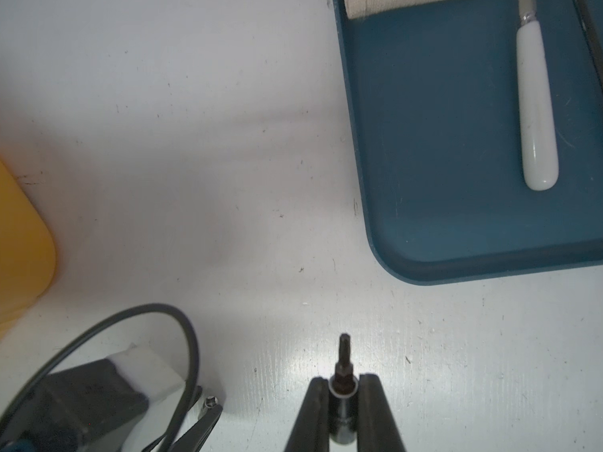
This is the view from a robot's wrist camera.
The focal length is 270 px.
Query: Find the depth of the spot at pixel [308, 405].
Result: Approximately 74mm.
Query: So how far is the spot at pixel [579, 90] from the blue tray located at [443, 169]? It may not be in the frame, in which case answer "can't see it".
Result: Approximately 86mm.
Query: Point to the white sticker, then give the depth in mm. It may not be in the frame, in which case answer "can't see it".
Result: can't see it
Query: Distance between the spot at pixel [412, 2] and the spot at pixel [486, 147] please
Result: Approximately 90mm.
